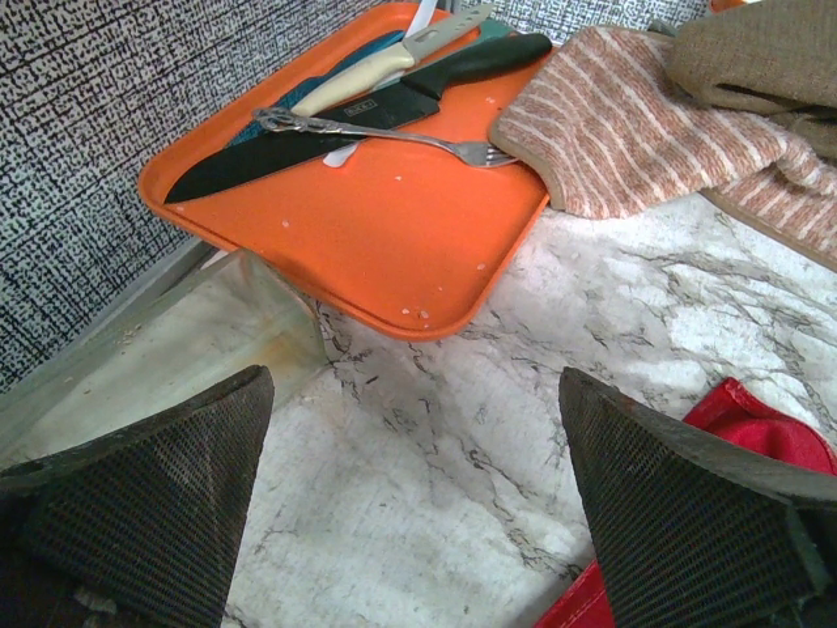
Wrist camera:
Hey, quick one: is the red cloth at (730, 412) or the striped cloth at (617, 143) closer to the gripper's fingertips?
A) the red cloth B) the striped cloth
A) the red cloth
in the image, relative to the striped cloth at (617, 143), is the orange cutting board at (402, 236) left or right?
A) right B) left
B) left
